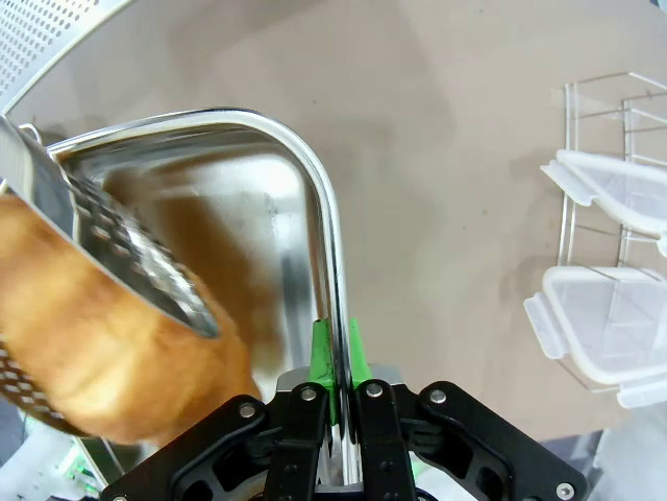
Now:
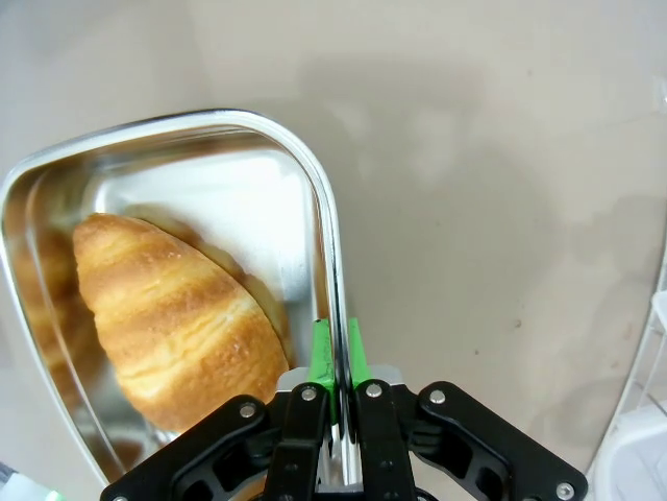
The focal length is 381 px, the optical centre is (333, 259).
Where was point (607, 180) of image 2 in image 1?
[525, 138]
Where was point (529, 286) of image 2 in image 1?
[489, 190]
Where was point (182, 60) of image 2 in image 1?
[320, 67]
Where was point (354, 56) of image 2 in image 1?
[405, 77]
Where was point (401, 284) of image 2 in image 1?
[425, 185]
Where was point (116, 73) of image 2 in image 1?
[277, 67]
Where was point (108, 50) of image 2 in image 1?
[272, 54]
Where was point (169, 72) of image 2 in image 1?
[312, 72]
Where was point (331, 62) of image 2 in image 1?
[395, 78]
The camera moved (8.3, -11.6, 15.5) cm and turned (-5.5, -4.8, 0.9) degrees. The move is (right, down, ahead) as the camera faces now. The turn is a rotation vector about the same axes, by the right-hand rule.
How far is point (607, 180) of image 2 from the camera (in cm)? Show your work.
Same point in image 1: (525, 138)
Lens distortion: too large to triangulate
Estimated depth ≈ 14.9 cm
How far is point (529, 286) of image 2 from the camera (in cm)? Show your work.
Same point in image 1: (489, 190)
Lens distortion: too large to triangulate
Estimated depth ≈ 17.1 cm
